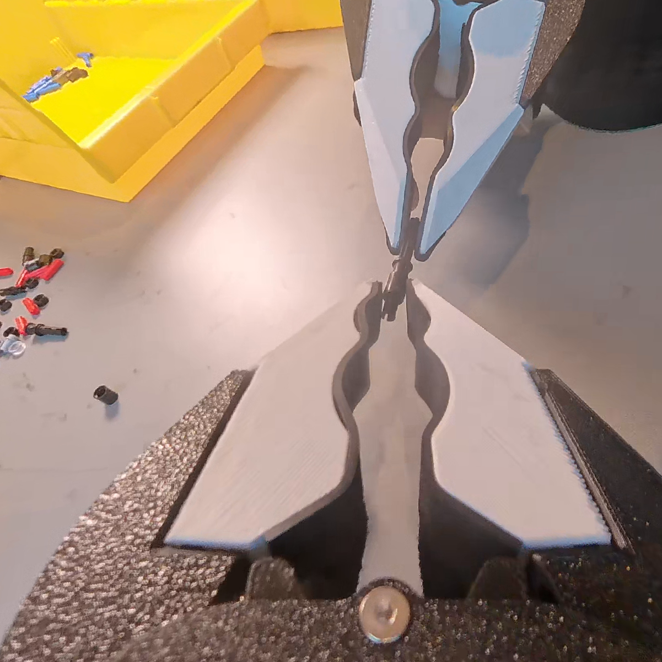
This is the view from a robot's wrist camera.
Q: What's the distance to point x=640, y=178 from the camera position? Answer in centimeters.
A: 21.6 centimeters
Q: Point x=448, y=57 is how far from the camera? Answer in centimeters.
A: 19.3 centimeters
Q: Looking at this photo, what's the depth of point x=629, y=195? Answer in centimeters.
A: 21.3 centimeters
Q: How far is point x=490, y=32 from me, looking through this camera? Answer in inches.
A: 6.1 inches
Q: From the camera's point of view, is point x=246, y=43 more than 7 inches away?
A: yes
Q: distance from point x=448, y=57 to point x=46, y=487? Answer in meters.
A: 0.270 meters
